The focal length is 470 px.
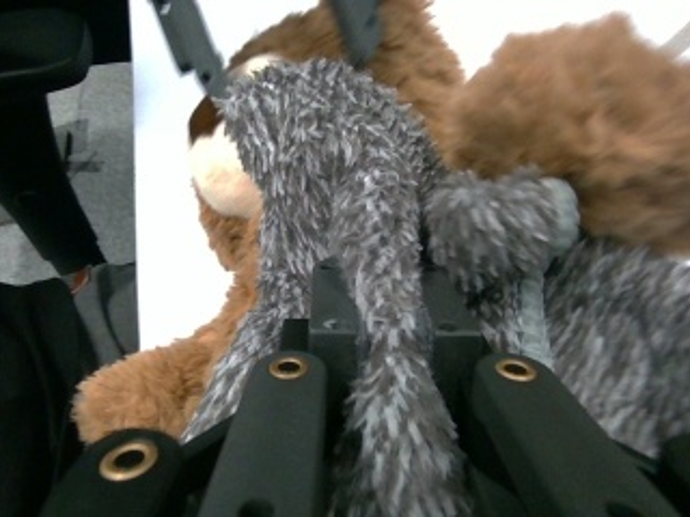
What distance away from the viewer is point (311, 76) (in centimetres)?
11.7

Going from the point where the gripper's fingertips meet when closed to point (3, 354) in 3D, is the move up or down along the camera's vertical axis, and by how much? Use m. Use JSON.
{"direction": "down", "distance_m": 0.057}

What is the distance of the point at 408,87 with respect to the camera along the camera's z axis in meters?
0.17

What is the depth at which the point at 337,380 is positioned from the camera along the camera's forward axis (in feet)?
0.25

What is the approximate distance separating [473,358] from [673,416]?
42 mm

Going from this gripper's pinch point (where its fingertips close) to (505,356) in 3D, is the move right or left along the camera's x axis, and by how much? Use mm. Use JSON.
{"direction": "right", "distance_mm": 20}

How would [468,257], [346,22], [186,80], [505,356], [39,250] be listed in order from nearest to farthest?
[505,356], [468,257], [346,22], [186,80], [39,250]

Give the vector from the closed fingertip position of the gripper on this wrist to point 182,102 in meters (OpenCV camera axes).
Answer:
(-0.120, -0.118, 0.216)

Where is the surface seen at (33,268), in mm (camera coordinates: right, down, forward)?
(-757, 24, 1104)

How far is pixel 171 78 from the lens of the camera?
0.34 metres

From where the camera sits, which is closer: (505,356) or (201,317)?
(505,356)

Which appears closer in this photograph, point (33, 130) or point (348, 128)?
point (348, 128)

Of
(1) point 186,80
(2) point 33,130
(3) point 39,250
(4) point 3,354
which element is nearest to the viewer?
(4) point 3,354

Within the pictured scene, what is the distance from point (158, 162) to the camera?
300 millimetres

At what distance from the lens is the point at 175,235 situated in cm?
26.8

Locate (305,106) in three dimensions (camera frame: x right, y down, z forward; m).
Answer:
(-0.009, -0.035, 0.109)

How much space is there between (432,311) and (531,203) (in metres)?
0.03

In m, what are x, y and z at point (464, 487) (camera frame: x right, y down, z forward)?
(0.016, 0.031, 0.063)

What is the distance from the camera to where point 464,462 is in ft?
0.21

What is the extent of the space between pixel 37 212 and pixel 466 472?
0.50 meters

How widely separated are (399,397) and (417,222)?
3.9 centimetres

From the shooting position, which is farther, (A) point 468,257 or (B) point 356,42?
(B) point 356,42

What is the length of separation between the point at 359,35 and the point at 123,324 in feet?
1.01

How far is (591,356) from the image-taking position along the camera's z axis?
9.4cm

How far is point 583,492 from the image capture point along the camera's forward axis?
48 millimetres

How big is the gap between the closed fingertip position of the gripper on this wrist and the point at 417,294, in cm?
3.2
